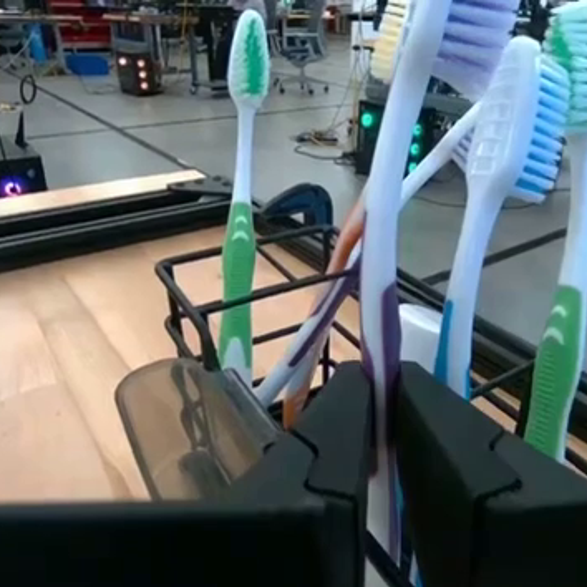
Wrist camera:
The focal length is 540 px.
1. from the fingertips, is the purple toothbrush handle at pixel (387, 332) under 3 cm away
yes
